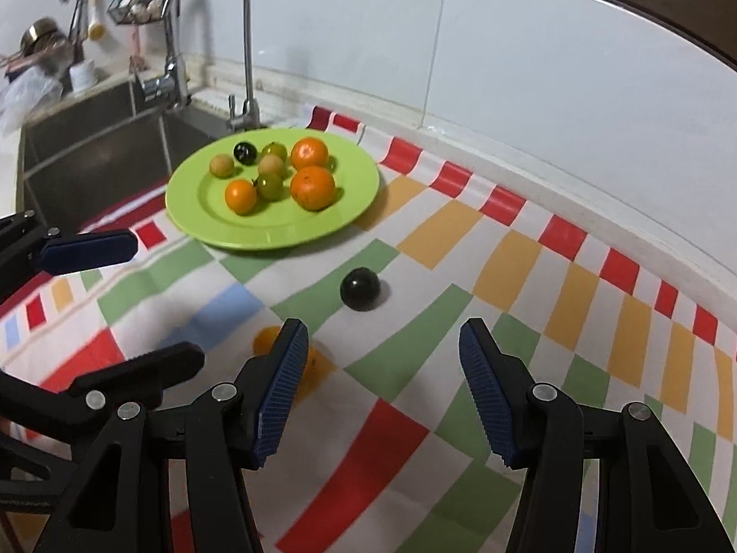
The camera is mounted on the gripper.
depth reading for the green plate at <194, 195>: 0.302 m.
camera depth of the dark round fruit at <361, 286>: 0.231 m.
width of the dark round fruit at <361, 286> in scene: 0.028 m.
